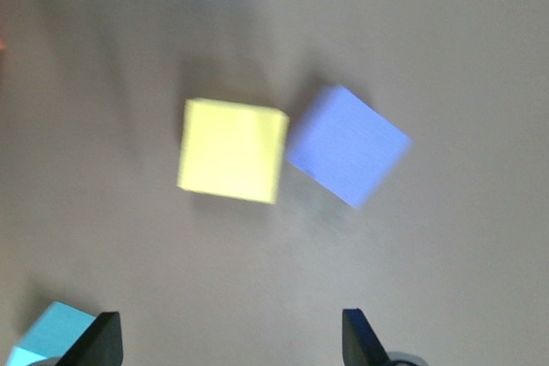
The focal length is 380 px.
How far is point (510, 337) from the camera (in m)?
0.350
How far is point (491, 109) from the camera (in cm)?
30.1
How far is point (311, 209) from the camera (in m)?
0.318
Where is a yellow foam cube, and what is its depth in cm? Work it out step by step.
Location: (232, 142)
Edges: (224, 195), (238, 104)
Size in the image = √((238 − 224)² + (195 − 104)²) = 92 px
Real size ≈ 6.1 cm
Distance from the camera = focal length × real size ÷ size in the image = 380 × 6.1 ÷ 92 = 25.2 cm
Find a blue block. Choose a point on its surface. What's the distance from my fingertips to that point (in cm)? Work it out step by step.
Where the fingertips would meet: pixel (232, 315), depth ≈ 16.4 cm
Blue block: pixel (342, 145), depth ≈ 24.6 cm
Forward = object depth − fingertip depth = 24.6 − 16.4 = 8.2 cm
Right of the fingertips ≈ 6.7 cm
Down from the fingertips ≈ -8.1 cm
Straight-line distance = √(forward² + right² + down²) = √(8.2² + 6.7² + (-8.1)²) = 13.3 cm
